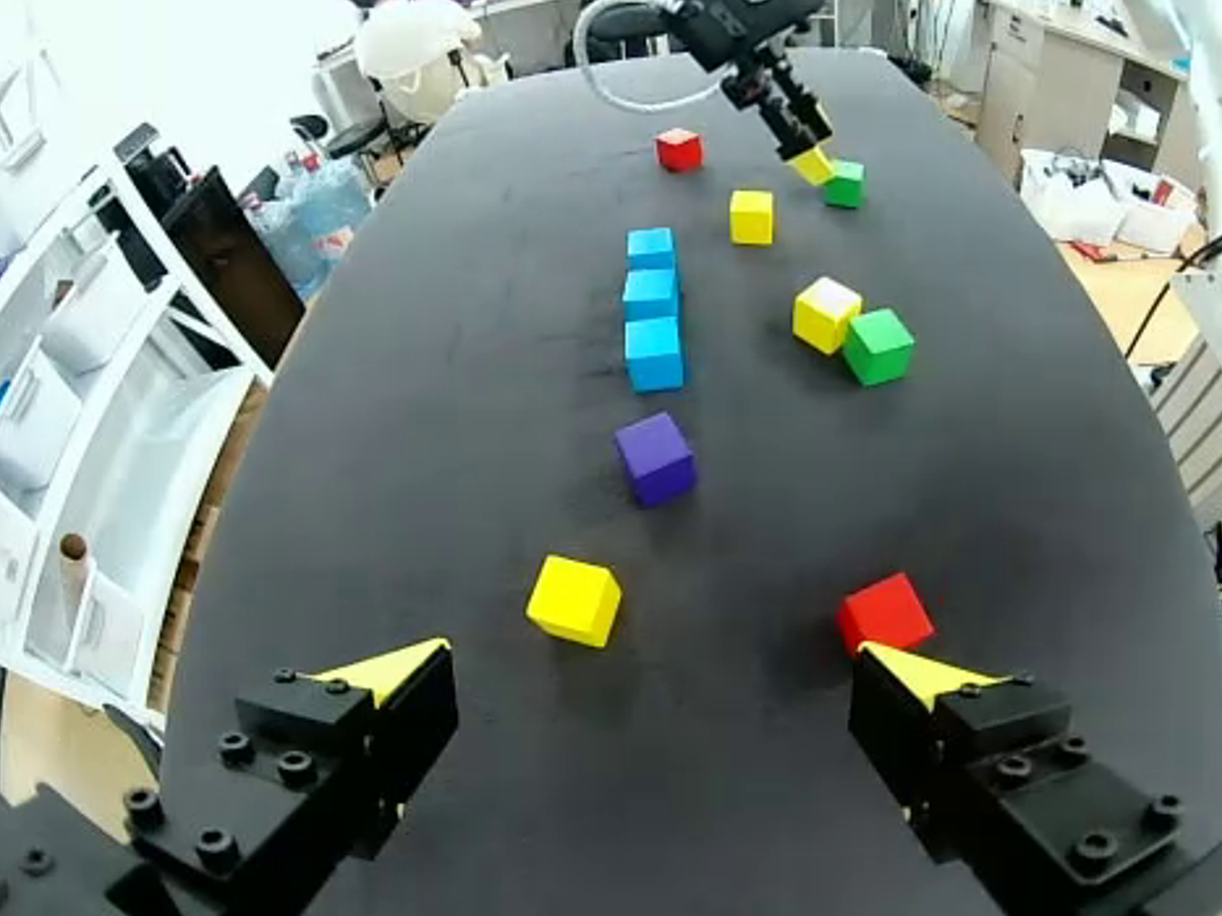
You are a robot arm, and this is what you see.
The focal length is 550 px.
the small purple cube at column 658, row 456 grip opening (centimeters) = 3.1
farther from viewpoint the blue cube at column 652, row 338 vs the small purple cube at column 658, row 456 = blue cube
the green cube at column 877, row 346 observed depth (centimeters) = 28.5
